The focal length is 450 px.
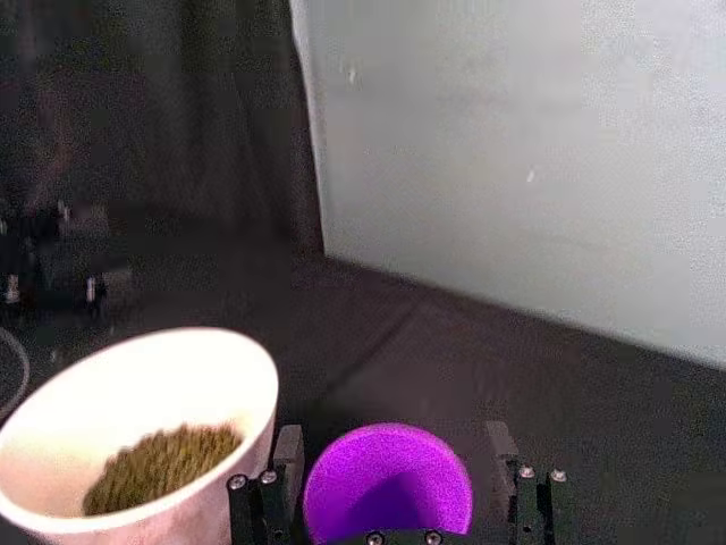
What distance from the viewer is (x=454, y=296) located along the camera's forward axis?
447 mm

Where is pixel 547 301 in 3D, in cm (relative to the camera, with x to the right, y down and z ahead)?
(30.3, 4.6, 72.9)

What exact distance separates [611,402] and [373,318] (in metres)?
0.205

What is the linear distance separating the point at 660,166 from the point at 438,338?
15.86 inches

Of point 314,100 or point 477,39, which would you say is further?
point 314,100

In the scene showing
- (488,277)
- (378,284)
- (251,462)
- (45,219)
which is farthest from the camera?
(488,277)

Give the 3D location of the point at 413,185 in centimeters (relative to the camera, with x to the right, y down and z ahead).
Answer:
(9.1, -15.5, 78.7)

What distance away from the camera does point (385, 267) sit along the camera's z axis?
90.7cm

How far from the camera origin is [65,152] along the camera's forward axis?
70.5 centimetres

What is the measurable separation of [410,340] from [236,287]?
0.214 m

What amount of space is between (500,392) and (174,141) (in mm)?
706

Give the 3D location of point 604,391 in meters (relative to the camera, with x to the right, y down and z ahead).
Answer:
(0.178, 0.087, 0.326)

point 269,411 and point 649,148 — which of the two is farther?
point 649,148

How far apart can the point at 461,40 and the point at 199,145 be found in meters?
0.480

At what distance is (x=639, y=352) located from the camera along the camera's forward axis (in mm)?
359

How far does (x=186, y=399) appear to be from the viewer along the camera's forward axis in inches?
11.50

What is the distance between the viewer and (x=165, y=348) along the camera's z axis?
0.281 m

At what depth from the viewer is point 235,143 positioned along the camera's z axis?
2.728ft

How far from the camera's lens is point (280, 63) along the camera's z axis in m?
0.774

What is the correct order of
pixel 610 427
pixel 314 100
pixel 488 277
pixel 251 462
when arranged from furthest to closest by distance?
pixel 314 100, pixel 488 277, pixel 610 427, pixel 251 462

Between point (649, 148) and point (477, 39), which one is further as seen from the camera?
point (477, 39)

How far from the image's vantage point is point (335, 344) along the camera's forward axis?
15.58 inches

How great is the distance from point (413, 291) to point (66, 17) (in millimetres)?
650
